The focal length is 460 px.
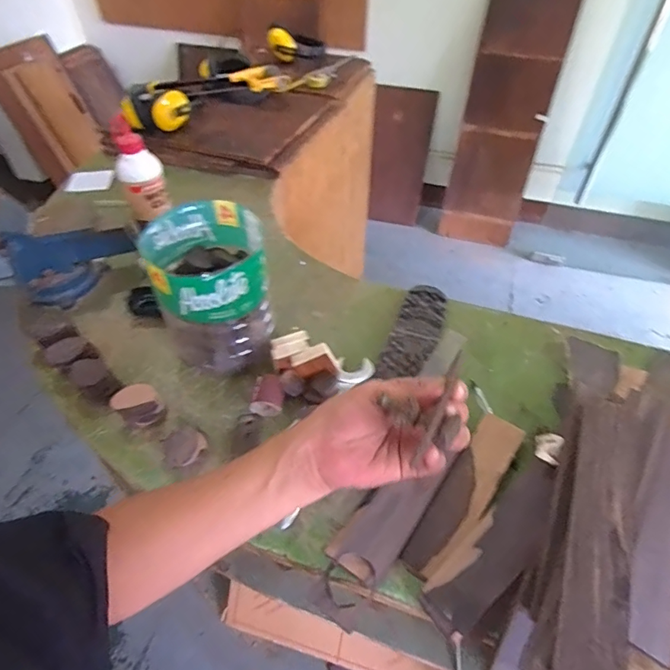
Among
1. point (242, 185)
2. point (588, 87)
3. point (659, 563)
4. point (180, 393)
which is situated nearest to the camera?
point (659, 563)

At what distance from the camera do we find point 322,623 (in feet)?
4.142

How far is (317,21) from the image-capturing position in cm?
244.8

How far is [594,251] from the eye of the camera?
2.444m

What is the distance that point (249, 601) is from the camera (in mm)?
1290

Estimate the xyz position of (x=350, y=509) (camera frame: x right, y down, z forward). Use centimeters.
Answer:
(1.8, 19.5, 51.5)

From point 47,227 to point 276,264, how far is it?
1.186ft

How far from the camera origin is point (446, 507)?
0.514m

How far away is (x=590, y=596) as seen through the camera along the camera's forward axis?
15.39 inches

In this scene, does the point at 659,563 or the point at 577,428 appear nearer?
the point at 659,563

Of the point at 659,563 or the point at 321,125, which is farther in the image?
the point at 321,125

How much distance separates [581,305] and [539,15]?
138.1 centimetres

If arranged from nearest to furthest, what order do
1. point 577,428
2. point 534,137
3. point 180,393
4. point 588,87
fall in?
point 577,428
point 180,393
point 588,87
point 534,137

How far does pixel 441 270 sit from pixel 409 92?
0.973m

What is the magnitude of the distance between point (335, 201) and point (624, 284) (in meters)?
1.791

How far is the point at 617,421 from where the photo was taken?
496mm

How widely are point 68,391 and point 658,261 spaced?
2.741 meters

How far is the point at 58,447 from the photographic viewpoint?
1.744m

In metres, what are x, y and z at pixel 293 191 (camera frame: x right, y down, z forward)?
(-0.101, -0.352, 1.132)

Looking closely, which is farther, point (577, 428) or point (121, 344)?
point (121, 344)

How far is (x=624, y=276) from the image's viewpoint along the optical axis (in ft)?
7.966

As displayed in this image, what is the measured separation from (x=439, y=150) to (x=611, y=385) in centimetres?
216.7

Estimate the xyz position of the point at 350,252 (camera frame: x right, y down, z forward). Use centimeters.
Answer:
(5.8, -31.5, 177.2)
